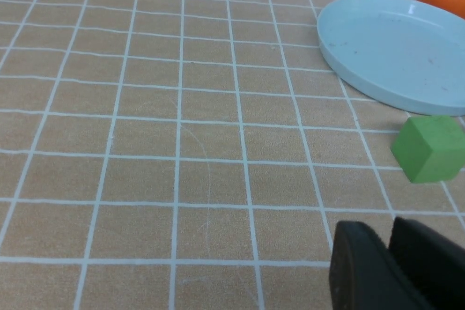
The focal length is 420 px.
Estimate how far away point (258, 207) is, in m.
0.27
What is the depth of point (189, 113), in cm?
31.8
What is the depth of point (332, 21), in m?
0.43
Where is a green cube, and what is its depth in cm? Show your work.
Pixel: (431, 149)
Opposite edges: (408, 118), (453, 177)
Apparent span = √((453 − 408)² + (177 − 118)²) = 74 px
True span ≈ 5.3 cm
Depth = focal length × true span ÷ apparent span = 420 × 5.3 ÷ 74 = 30.1 cm
